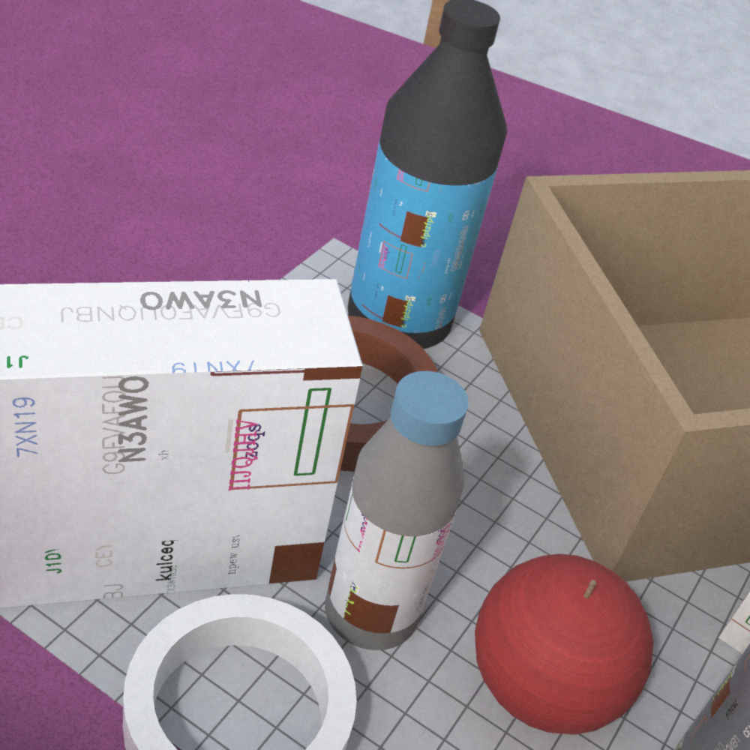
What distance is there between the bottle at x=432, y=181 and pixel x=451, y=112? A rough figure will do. about 4 cm
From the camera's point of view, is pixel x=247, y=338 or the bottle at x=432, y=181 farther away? the bottle at x=432, y=181
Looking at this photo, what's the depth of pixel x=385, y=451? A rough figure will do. about 47 cm
